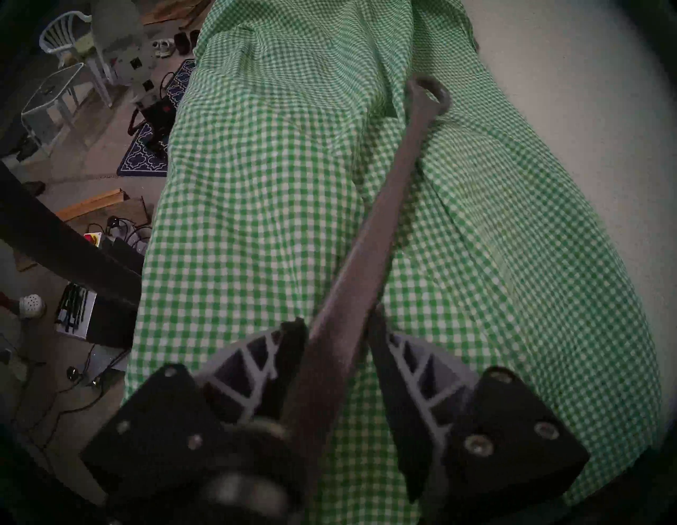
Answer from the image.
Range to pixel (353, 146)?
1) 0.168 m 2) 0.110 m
1)
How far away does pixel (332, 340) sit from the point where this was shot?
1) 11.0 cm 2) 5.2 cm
1)
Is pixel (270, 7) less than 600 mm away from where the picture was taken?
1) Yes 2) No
1)
